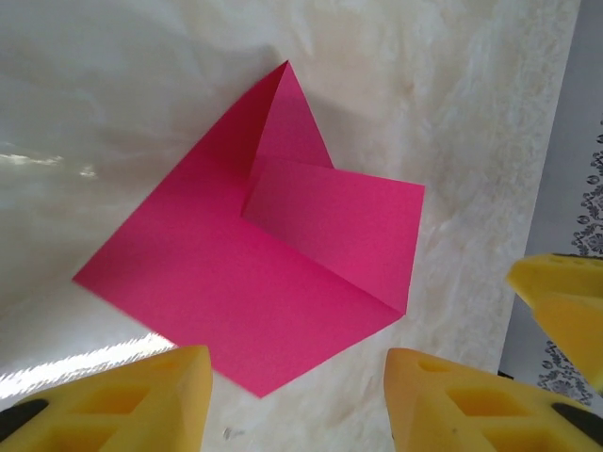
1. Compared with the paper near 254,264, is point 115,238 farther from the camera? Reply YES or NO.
NO.
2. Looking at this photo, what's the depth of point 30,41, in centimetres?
8.2 cm.
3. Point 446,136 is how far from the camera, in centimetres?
24.9 cm.
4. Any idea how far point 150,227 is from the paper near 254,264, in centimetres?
4.4 cm.
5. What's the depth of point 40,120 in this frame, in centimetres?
8.7 cm.
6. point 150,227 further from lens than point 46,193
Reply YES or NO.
YES.
